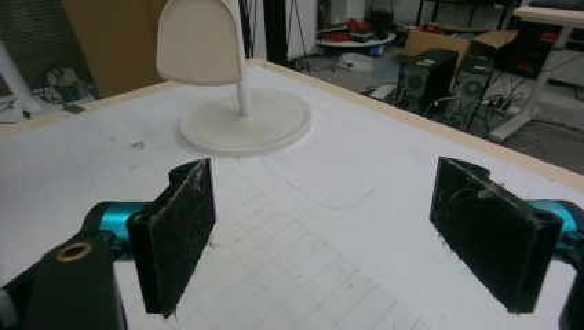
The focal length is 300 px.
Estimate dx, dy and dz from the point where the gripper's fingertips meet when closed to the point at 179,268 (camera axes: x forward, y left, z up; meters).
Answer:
(-0.038, 0.037, -0.019)

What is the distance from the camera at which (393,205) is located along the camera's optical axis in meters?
0.32

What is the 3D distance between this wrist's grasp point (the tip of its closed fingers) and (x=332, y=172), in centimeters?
26.3

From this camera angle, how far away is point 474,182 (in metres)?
0.08

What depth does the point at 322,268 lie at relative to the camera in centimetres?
26.2

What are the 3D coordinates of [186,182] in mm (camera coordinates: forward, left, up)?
(81, 28, -5)

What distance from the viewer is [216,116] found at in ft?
1.58

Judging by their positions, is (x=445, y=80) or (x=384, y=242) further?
(x=445, y=80)

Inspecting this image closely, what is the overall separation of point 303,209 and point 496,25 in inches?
136.50

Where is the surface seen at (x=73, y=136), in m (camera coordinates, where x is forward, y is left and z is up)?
(0.461, 0.338, 0.043)

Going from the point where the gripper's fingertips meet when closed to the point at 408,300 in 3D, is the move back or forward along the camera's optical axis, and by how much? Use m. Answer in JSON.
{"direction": "forward", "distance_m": 0.124}

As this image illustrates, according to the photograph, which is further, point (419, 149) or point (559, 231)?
point (419, 149)

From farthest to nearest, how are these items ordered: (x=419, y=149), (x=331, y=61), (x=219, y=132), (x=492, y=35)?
1. (x=331, y=61)
2. (x=492, y=35)
3. (x=219, y=132)
4. (x=419, y=149)

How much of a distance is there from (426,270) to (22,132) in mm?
607

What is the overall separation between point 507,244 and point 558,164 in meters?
1.81

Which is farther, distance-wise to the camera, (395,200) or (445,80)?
(445,80)

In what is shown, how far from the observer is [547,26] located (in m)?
2.04

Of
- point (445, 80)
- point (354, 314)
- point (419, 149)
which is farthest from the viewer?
point (445, 80)

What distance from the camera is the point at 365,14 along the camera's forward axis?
3.15 m

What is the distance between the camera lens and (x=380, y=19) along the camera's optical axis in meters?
3.11

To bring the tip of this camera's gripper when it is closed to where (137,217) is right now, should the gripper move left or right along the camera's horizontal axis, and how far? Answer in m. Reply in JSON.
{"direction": "left", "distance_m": 0.042}

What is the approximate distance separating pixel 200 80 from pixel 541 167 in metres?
0.45

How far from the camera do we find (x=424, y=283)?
9.74 inches

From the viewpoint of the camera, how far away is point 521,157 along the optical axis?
0.41 meters

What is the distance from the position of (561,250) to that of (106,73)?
182.2cm

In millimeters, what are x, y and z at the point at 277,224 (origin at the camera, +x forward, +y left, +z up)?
(304, 14, -61)

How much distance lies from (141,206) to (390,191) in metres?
0.30
